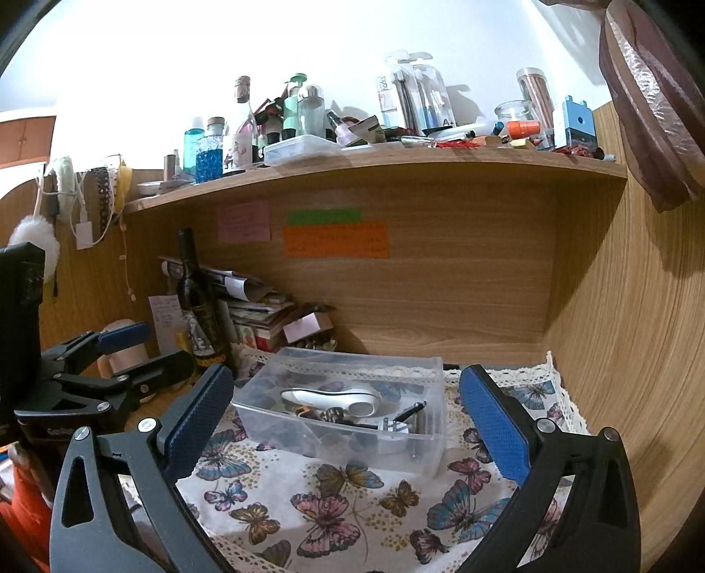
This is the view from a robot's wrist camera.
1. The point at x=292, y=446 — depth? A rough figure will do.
30 centimetres
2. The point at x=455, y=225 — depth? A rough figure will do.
43 centimetres
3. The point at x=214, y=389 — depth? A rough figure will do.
9 centimetres
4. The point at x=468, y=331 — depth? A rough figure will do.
48 centimetres
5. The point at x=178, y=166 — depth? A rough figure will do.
40 centimetres
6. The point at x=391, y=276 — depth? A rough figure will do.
50 centimetres
